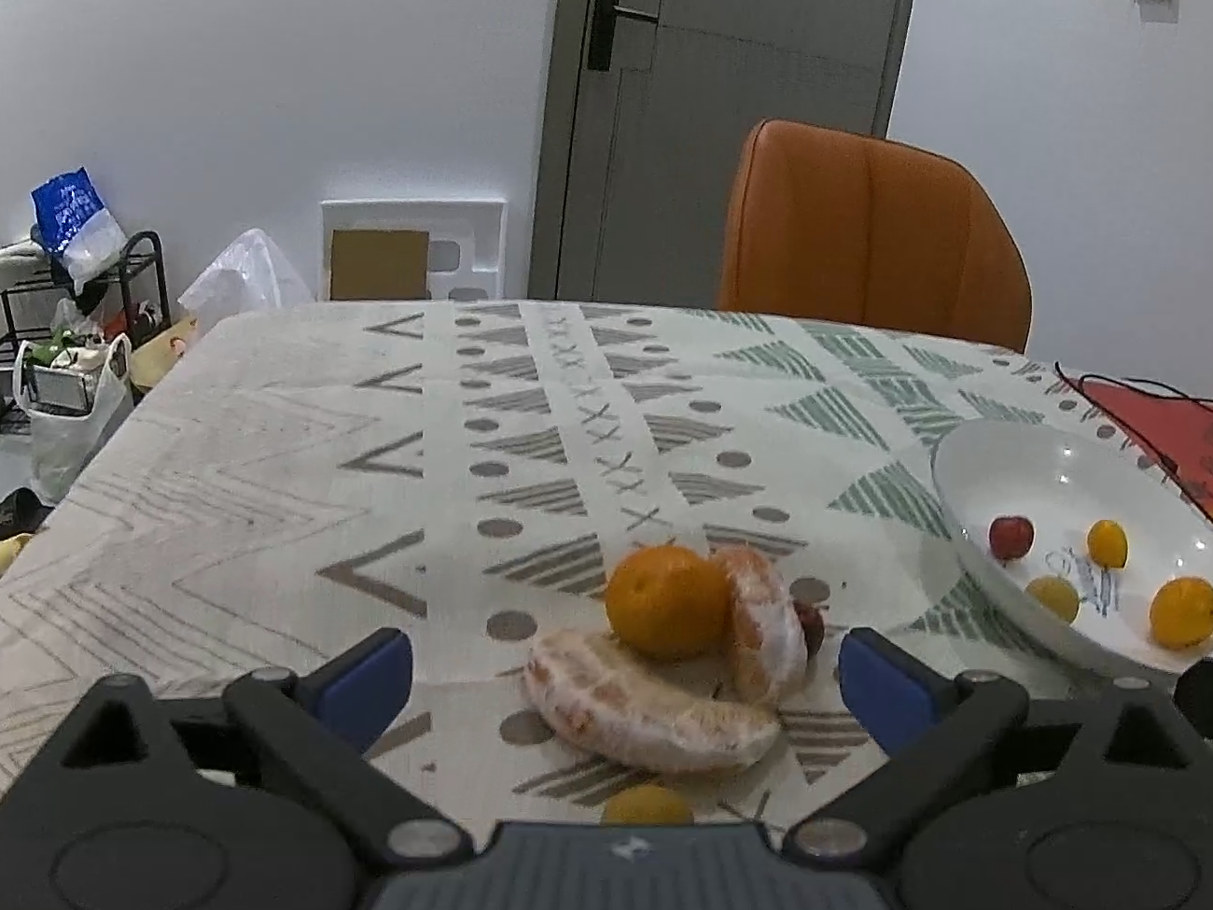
Looking from the camera, where would a wedge on the small orange fruit at (664, 595) stop it from drifting sideways into the dark red fruit at (1011, 532), right or left? -> right
Seen from the camera, in which direction would pushing the small orange fruit at (664, 595) sideways never bring it nearer to the dark red fruit at (1011, 532): right or left? -> left
